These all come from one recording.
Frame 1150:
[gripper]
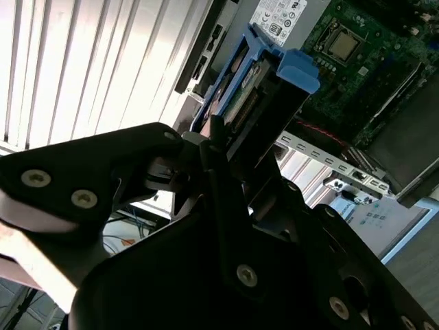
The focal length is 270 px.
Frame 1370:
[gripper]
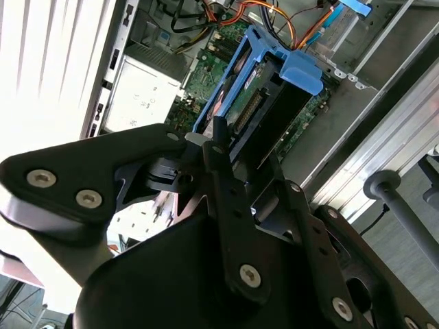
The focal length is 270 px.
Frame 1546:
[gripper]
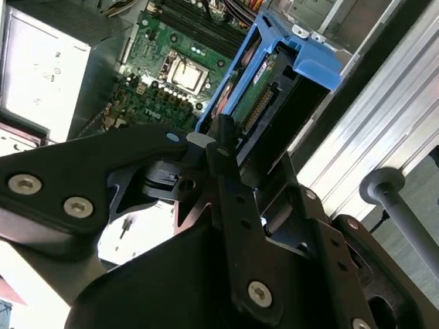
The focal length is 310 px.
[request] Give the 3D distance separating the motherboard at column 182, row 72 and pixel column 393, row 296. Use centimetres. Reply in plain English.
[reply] The real-world distance between the motherboard at column 182, row 72 and pixel column 393, row 296 is approximately 41.2 cm.
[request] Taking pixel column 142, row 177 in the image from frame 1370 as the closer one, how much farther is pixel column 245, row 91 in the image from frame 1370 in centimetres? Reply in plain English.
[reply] From the camera, pixel column 245, row 91 in the image from frame 1370 is more distant than pixel column 142, row 177 in the image from frame 1370 by 4.4 cm.
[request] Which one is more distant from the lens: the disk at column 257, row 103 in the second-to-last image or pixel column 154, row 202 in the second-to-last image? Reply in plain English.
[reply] Between the disk at column 257, row 103 in the second-to-last image and pixel column 154, row 202 in the second-to-last image, the greater distance from the camera belongs to pixel column 154, row 202 in the second-to-last image.
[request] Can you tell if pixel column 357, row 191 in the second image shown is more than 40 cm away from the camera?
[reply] Yes
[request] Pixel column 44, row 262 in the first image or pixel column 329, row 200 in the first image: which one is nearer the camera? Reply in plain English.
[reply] Of pixel column 329, row 200 in the first image and pixel column 44, row 262 in the first image, the one nearer the lens is pixel column 44, row 262 in the first image.
